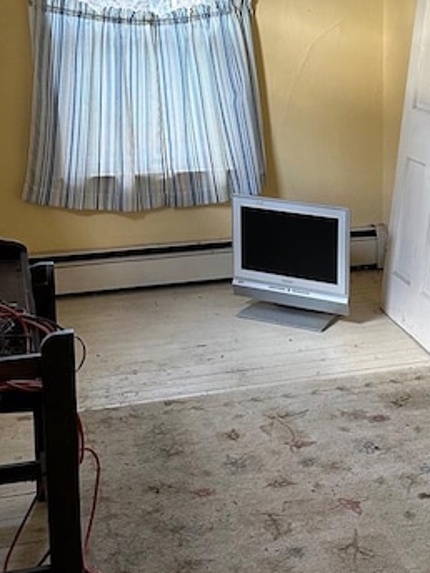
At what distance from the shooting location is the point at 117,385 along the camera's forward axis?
377cm

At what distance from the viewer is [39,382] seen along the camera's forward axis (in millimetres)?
2304

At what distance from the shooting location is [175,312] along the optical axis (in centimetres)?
455

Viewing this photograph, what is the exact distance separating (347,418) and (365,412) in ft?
0.28

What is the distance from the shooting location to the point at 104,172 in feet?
15.3

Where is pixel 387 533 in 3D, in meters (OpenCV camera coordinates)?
(0.47, 0.67, 2.69)

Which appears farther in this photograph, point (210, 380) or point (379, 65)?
point (379, 65)

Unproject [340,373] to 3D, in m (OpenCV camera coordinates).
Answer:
(0.48, 0.33, 3.77)

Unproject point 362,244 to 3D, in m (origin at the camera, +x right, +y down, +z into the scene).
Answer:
(0.76, -0.22, 5.06)

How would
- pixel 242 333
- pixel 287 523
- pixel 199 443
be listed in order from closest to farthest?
pixel 287 523
pixel 199 443
pixel 242 333

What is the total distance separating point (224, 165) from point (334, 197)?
609mm

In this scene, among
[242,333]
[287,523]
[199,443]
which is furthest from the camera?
[242,333]

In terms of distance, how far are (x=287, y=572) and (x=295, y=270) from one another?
1.98 metres

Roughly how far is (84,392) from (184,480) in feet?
2.65

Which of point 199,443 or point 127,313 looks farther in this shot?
point 127,313

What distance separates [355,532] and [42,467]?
85 cm

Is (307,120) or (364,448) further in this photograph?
(307,120)

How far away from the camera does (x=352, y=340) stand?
13.5 feet

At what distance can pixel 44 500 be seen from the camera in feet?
9.72

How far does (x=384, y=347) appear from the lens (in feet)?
13.2

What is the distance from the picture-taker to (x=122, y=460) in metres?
3.17

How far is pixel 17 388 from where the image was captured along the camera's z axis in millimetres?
2341

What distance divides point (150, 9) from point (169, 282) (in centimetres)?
131
